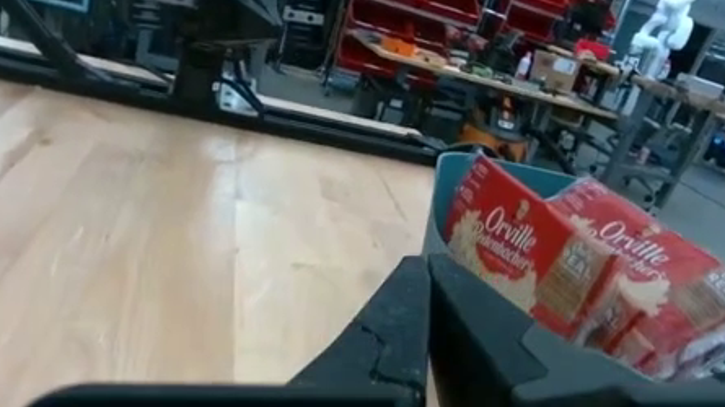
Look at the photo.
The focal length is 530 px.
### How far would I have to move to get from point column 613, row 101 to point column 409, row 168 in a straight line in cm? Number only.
339.7

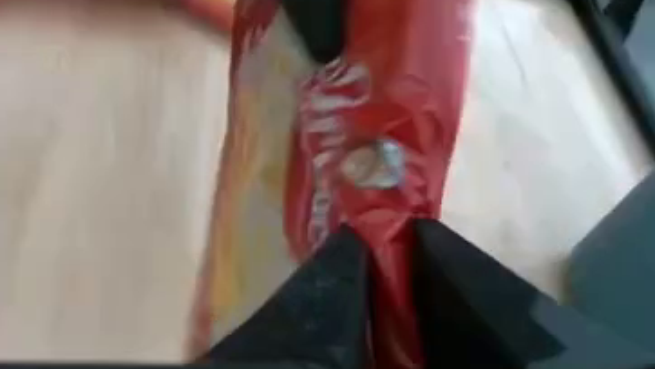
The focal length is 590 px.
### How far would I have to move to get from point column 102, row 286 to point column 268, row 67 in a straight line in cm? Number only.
13.1

